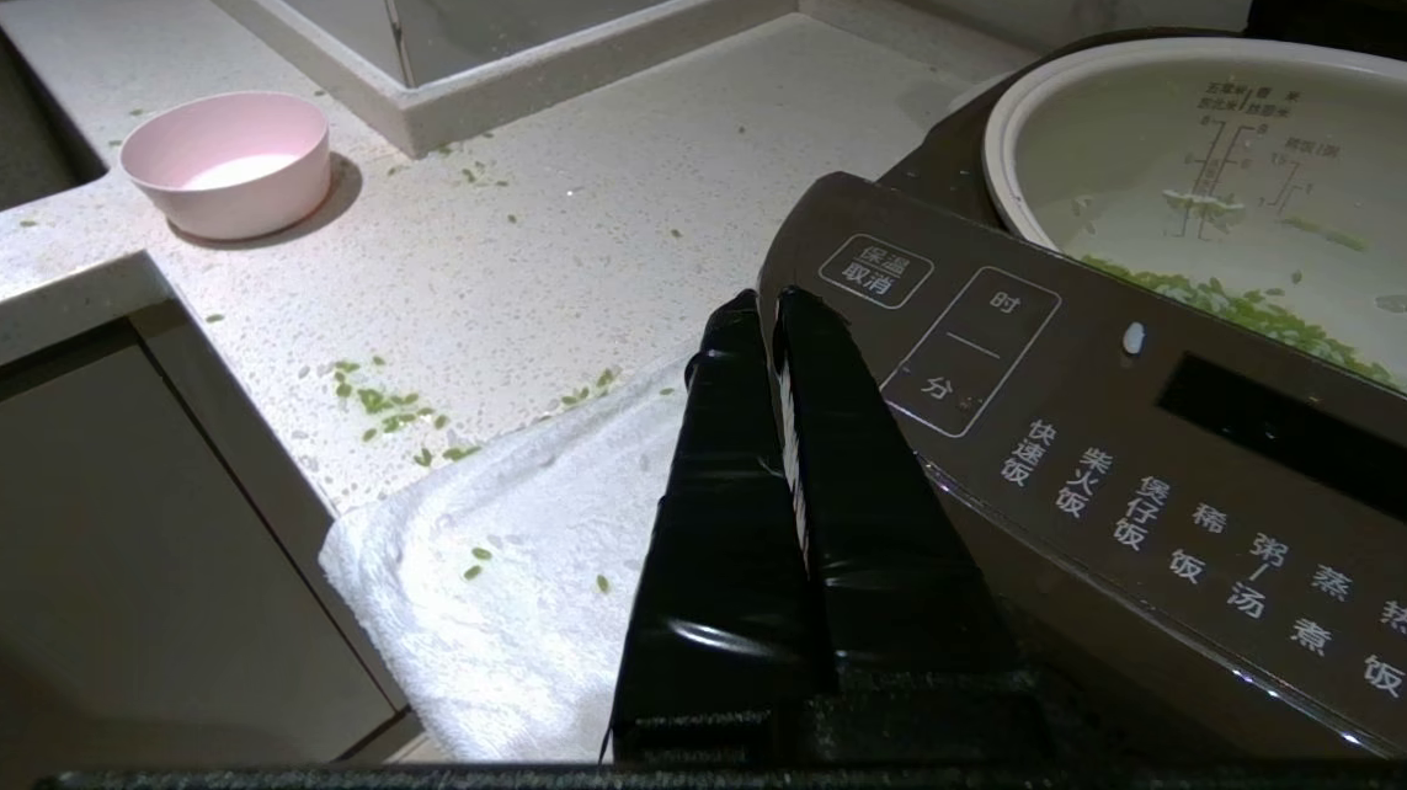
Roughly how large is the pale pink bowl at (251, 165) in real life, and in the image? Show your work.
Actual span ≈ 12.2 cm
Opposite edges: (125, 170), (329, 162)
Span in the image = √((329 − 125)² + (170 − 162)²) = 204 px
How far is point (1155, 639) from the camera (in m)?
0.12
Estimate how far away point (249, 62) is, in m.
0.66
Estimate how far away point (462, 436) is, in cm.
38.6
